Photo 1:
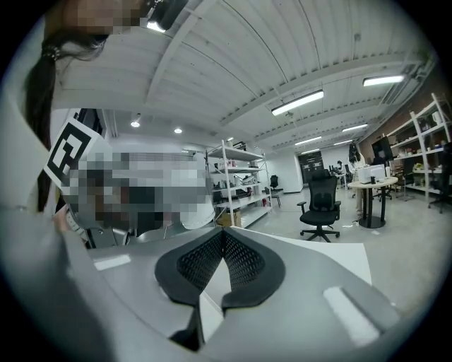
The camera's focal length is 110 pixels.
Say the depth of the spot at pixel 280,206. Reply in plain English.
The distance from the camera to the spot at pixel 280,206 is 3.45 m.
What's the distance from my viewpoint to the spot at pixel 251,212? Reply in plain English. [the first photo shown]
The distance from the camera to the spot at pixel 251,212 is 2.90 m.
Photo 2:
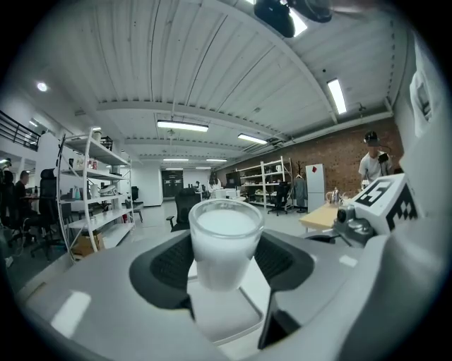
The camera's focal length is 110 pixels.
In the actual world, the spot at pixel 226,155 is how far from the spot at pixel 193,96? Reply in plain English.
Going straight from the spot at pixel 226,155 to the spot at pixel 193,96 covers 3.84 m.
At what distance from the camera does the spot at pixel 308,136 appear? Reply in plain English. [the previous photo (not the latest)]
The spot at pixel 308,136 is at a depth of 3.99 m.
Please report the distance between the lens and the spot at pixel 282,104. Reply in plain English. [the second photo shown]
The spot at pixel 282,104 is at a depth of 1.88 m.
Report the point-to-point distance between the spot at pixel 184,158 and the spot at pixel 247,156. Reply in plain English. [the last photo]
The straight-line distance between the spot at pixel 184,158 and the spot at pixel 247,156 is 3.10 m.
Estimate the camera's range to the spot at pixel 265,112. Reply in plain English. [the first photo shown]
The estimated depth of the spot at pixel 265,112 from the camera is 2.45 m.
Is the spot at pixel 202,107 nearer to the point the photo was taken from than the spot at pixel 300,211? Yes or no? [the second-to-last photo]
Yes.
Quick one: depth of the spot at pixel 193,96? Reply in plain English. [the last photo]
Looking through the camera, the spot at pixel 193,96 is about 1.66 m away.
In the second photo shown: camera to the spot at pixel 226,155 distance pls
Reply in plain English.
From where the picture was taken, the spot at pixel 226,155 is about 5.41 m away.
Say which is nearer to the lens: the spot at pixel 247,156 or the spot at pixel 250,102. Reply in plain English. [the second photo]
Looking at the spot at pixel 247,156 and the spot at pixel 250,102, the camera sits closer to the spot at pixel 250,102.
